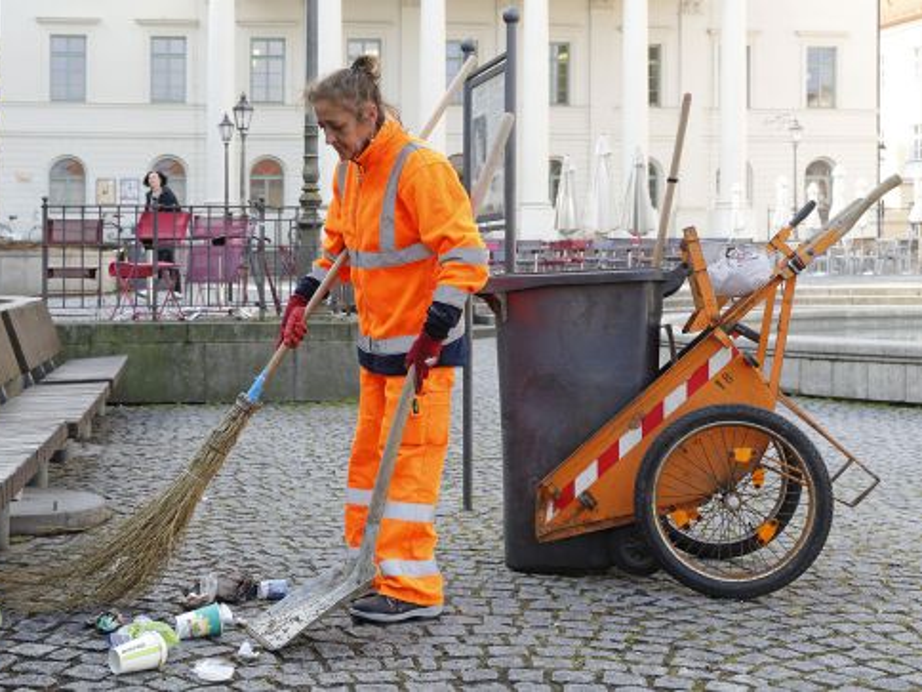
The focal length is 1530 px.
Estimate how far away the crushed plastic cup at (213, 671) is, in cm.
449.6
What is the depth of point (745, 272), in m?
5.695
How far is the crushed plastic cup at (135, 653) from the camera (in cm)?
455.5
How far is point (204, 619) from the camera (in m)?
4.953
